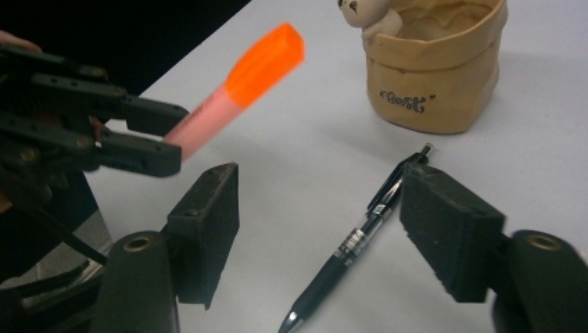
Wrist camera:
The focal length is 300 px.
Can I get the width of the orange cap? 2.0 centimetres
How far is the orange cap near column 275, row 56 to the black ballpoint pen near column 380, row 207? 10.9 centimetres
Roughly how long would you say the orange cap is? 4.3 centimetres
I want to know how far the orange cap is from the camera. 13.5 centimetres
